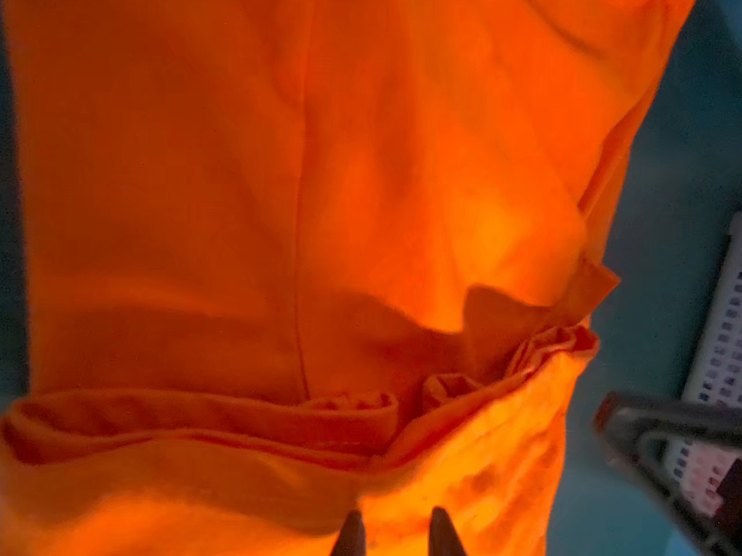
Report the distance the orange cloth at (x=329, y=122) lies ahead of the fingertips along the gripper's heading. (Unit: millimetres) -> ~45 millimetres
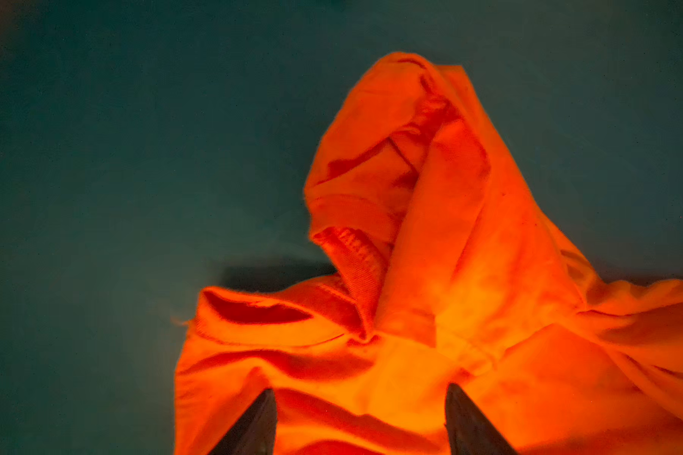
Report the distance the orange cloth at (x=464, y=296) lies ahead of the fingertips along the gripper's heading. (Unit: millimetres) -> ~84 millimetres
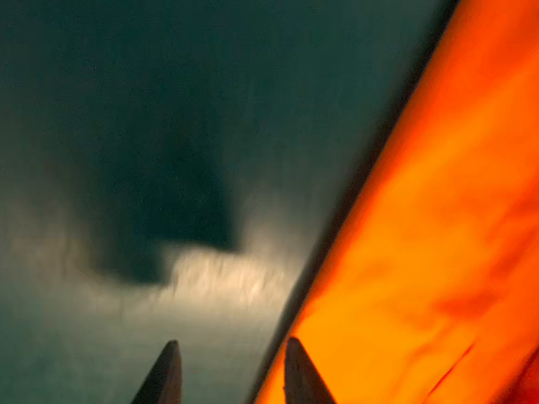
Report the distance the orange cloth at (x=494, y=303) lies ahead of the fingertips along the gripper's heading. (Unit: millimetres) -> ~48 millimetres
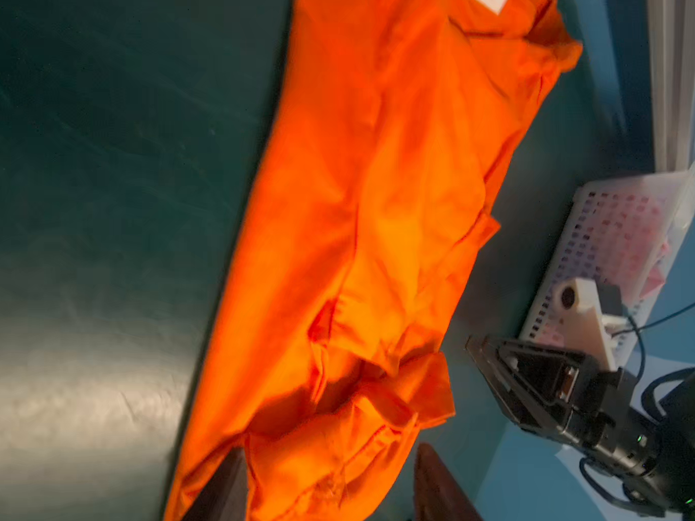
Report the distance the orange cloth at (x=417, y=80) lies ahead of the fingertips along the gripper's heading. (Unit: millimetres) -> ~136 millimetres
